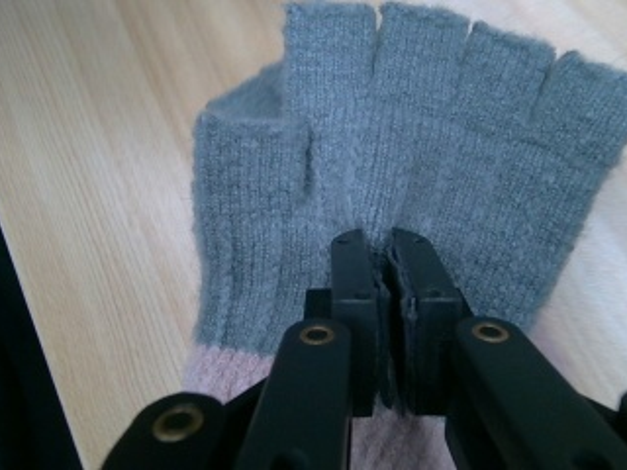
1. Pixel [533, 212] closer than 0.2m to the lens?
yes
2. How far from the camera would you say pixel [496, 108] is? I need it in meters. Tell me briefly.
Roughly 0.097m from the viewpoint.
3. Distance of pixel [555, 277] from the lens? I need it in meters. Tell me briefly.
Estimated at 0.097m.
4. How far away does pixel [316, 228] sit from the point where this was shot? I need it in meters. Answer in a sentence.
It's about 0.104m away.
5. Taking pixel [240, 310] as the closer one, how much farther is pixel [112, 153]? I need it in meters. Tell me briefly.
Close to 0.068m.
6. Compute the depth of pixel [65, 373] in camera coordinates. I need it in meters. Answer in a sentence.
That's 0.171m.
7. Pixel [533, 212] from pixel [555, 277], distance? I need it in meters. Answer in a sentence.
I get 0.016m.
